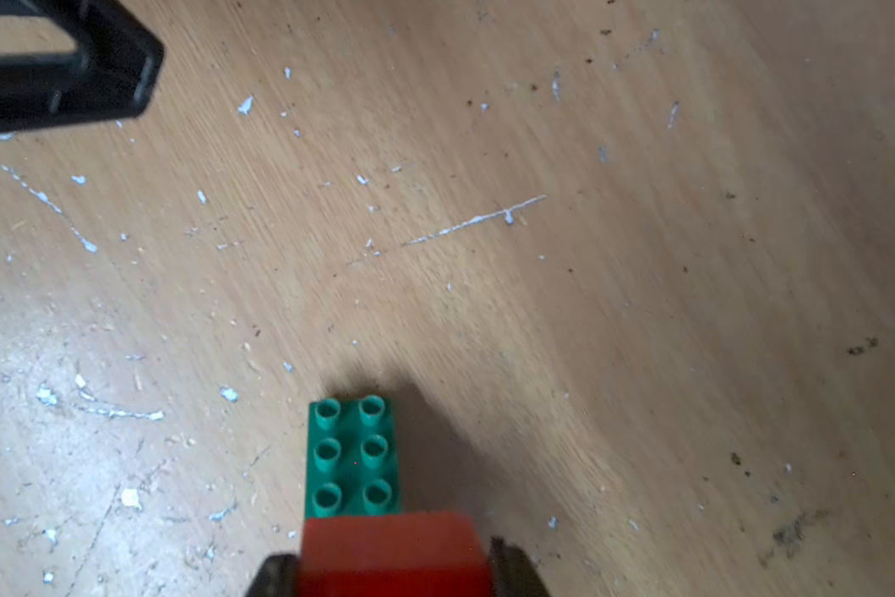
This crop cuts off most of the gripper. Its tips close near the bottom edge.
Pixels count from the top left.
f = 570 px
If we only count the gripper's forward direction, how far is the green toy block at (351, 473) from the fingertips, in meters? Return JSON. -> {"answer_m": 0.08}
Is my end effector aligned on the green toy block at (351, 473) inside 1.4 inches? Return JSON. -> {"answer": false}
